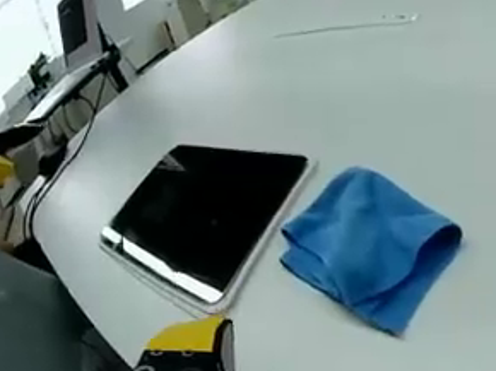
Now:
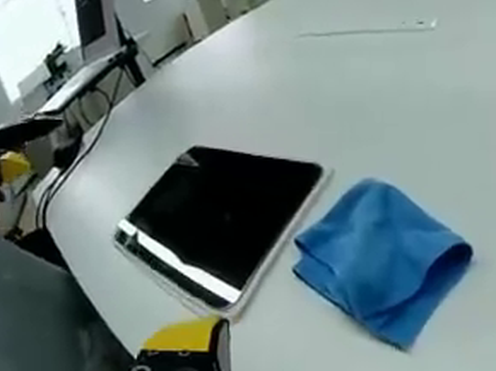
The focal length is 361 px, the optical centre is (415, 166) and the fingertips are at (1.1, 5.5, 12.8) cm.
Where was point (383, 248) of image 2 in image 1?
[369, 235]
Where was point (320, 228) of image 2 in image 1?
[307, 217]
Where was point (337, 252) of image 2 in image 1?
[324, 241]
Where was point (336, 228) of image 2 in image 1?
[322, 217]
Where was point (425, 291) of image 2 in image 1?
[415, 275]
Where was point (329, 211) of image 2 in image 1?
[315, 200]
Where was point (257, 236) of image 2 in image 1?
[243, 232]
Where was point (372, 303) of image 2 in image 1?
[362, 289]
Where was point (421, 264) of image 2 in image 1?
[410, 248]
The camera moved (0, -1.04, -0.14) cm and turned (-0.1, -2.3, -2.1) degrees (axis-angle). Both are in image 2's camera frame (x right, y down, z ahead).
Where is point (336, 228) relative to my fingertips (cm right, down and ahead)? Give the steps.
Same point in image 1: (322, 217)
Lens distortion: small
Without the rotation = (322, 217) rotated by (0.1, 2.3, 2.1) degrees = (336, 213)
Shift in y = 213 - 228 = -15 px
Pixels from centre = 213 - 166 = 47 px
Depth = (focal length · move down - pixels from centre · move ahead) / shift = (361 · (-1.04) - 47 · (-0.14)) / (-15) = (-375.44 - (-6.58)) / (-15) = -368.86 / (-15) = 24.6 cm
Right of the camera ≈ -5.6 cm
Down from the camera ≈ 4.3 cm
Offset = (right, down, depth) - fingertips = (-5.6, 4.3, 24.6) - (1.1, 5.5, 12.8) = (-6.7, -1.2, 11.8) cm
Between the fingers? no
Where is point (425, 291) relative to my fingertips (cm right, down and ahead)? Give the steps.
Same point in image 1: (415, 275)
Lens distortion: too large to triangulate
Depth ≈ 21.1 cm
Right of the camera ≈ 0.6 cm
Down from the camera ≈ 7.7 cm
Offset = (right, down, depth) - fingertips = (0.6, 7.7, 21.1) - (1.1, 5.5, 12.8) = (-0.5, 2.2, 8.3) cm
Between the fingers? no
